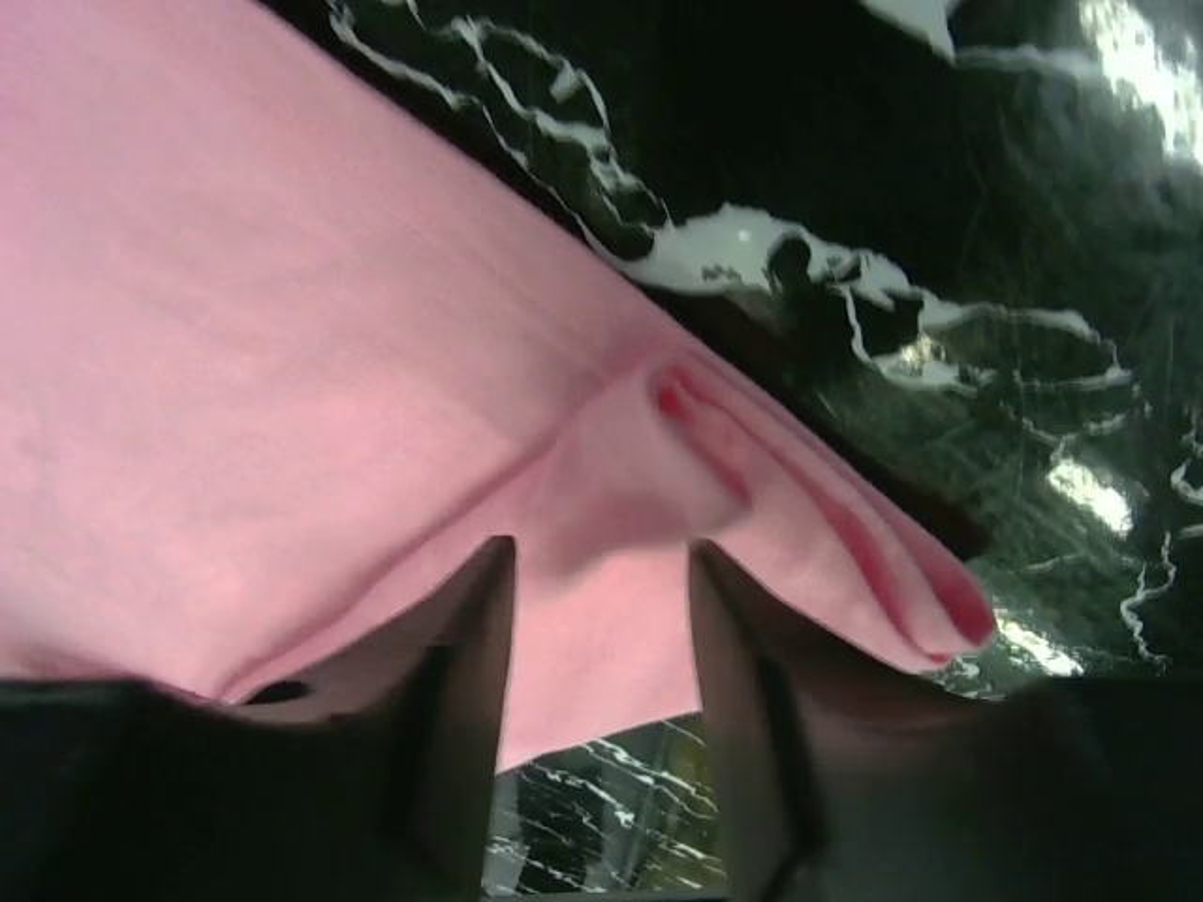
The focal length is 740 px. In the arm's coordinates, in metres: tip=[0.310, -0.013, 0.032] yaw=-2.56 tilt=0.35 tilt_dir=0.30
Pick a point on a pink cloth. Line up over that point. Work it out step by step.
Pink cloth: pixel (307, 361)
Spot straight below the gripper: (624, 501)
Offset right in the image: about -0.081 m
Offset up in the image: about 0.014 m
Image right, in the arm's axes = (cos(yaw), sin(yaw)) = (cos(-2.56), sin(-2.56)) = (-0.836, -0.549)
Image up, in the arm's axes = (-sin(yaw), cos(yaw)) = (0.549, -0.836)
Move = offset right * image right + offset up * image up = -0.081 * (-0.836, -0.549) + 0.014 * (0.549, -0.836) = (0.075, 0.033) m
Target = tip + move = (0.310, -0.013) + (0.075, 0.033) = (0.385, 0.020) m
Distance to move = sqrt(0.075^2 + 0.033^2) = 0.082 m
Lined up already (within 0.02 m)? 0.082 >= 0.02, so no
